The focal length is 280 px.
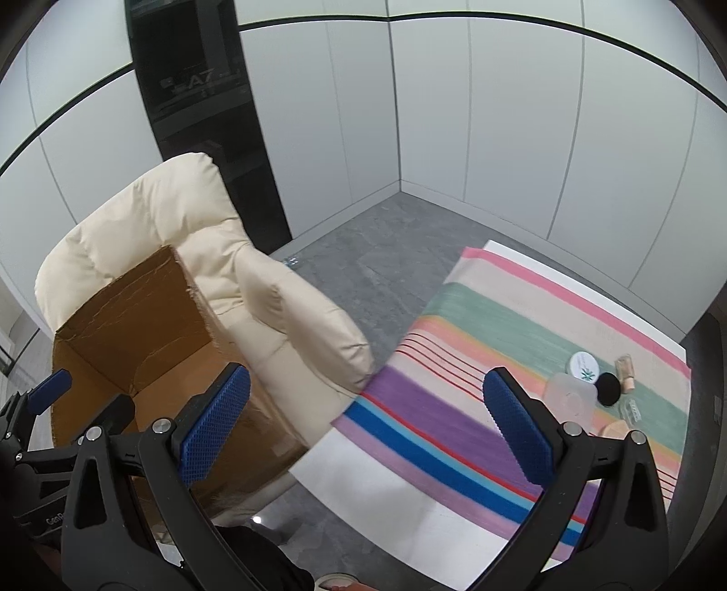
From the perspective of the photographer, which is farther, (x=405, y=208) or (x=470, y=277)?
(x=405, y=208)

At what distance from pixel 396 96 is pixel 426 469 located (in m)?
1.513

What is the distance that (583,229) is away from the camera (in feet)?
2.945

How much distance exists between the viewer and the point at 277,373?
0.434 metres

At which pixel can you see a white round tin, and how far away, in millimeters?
(583, 365), 306 millimeters

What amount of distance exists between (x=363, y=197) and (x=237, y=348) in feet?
3.803

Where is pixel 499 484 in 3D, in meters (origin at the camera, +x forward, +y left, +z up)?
(0.239, -0.157, -0.233)

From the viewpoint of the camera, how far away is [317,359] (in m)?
0.395

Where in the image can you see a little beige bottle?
(626, 371)

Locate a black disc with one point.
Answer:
(609,389)

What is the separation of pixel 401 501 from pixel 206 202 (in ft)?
1.893

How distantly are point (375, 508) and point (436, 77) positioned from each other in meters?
1.435

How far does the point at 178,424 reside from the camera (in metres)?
0.063

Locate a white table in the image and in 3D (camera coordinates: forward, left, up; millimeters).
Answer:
[386, 496], at (253, -25, -239)

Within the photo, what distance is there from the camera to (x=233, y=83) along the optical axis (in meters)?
0.691

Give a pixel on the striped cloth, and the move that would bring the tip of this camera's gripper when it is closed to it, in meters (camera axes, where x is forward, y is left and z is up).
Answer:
[477,328], offset (0.266, -0.169, -0.026)

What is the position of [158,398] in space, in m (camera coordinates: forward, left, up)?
(0.378, 0.378, -0.206)

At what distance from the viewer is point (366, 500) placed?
251mm

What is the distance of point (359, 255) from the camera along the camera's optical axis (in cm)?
124.7

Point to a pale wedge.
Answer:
[616, 430]

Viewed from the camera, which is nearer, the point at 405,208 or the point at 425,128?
the point at 425,128

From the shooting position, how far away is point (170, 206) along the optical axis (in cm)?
43.9

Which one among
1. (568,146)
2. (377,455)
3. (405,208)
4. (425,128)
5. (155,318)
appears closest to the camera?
(377,455)
